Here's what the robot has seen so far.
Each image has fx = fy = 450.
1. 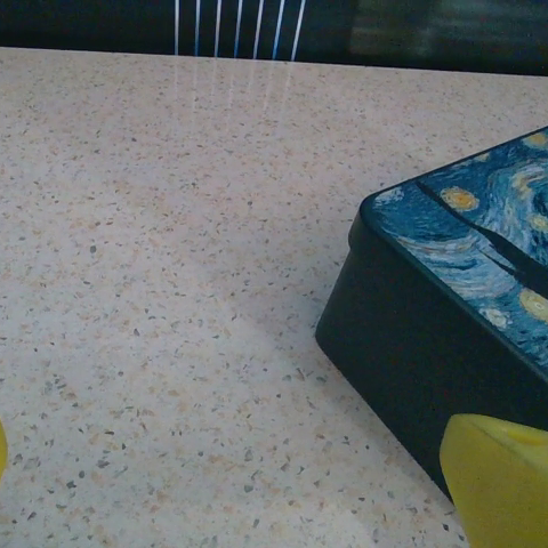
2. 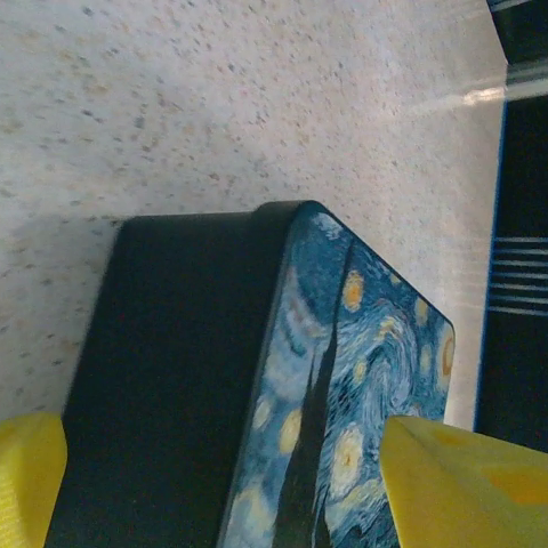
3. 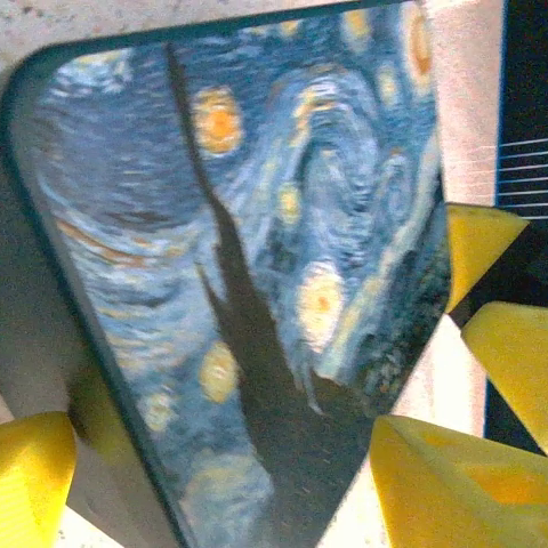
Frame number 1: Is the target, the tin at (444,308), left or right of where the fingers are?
right
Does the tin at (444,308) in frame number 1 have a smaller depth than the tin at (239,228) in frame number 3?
Nope.
